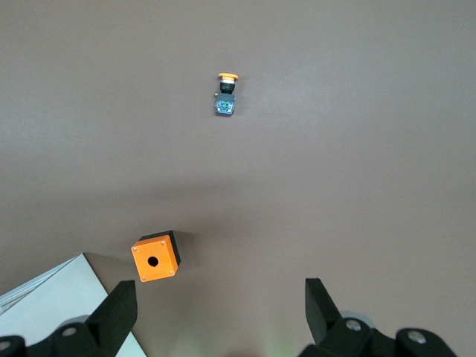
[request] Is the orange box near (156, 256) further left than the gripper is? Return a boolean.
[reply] true
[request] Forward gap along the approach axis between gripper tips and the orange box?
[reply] The orange box is 15.4 inches ahead.
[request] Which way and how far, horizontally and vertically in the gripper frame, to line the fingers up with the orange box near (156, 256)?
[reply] Shift 5.9 inches to the left and 5.4 inches down.
